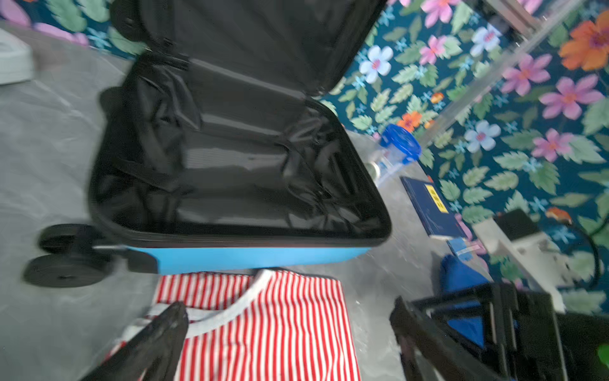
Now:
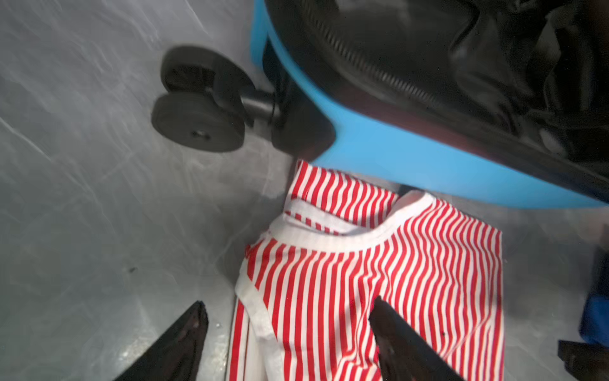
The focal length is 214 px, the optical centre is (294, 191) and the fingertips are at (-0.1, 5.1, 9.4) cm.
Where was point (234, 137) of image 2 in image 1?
[94, 273]
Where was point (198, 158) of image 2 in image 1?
[70, 294]
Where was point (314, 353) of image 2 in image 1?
out of view
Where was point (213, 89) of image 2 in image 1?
[73, 248]
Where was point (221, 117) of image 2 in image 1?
[76, 263]
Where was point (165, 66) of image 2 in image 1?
[40, 238]
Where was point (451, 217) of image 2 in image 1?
[294, 281]
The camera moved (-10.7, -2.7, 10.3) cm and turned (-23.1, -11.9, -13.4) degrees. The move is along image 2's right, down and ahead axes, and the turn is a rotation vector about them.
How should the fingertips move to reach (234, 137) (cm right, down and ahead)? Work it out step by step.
In image 1: (94, 273)
Lens distortion: small
With the camera's turn undone = (94, 273) rotated by (23.1, 11.9, 13.4) degrees = (166, 143)
Disparity in x = 166 - 234 = -68 px
Pixels from centre = 166 - 294 = -128 px
Depth = (focal length · move right - pixels from centre · move ahead) / disparity = (214 · (-10.7) - (-128) · 10.3) / (-68) = (-2289.8 - (-1318.4)) / (-68) = -971.4 / (-68) = 14.3 cm
Right of the camera ≈ -3.9 cm
Down from the camera ≈ -3.4 cm
From the fingertips = (right, down, depth) - fingertips = (-3.9, -3.4, 14.3) - (-0.1, 5.1, 9.4) = (-3.8, -8.5, 4.9) cm
Between the fingers? no
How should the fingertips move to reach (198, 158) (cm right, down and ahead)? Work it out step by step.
In image 1: (70, 294)
Lens distortion: small
With the camera's turn undone = (70, 294) rotated by (23.1, 11.9, 13.4) degrees = (151, 155)
Disparity in x = 151 - 198 = -47 px
Pixels from centre = 151 - 294 = -143 px
Depth = (focal length · move right - pixels from centre · move ahead) / disparity = (214 · (-10.7) - (-143) · 10.3) / (-47) = (-2289.8 - (-1472.9)) / (-47) = -816.9 / (-47) = 17.4 cm
Right of the camera ≈ -7.8 cm
Down from the camera ≈ -2.5 cm
From the fingertips = (right, down, depth) - fingertips = (-7.8, -2.5, 17.4) - (-0.1, 5.1, 9.4) = (-7.7, -7.6, 8.0) cm
Between the fingers? no
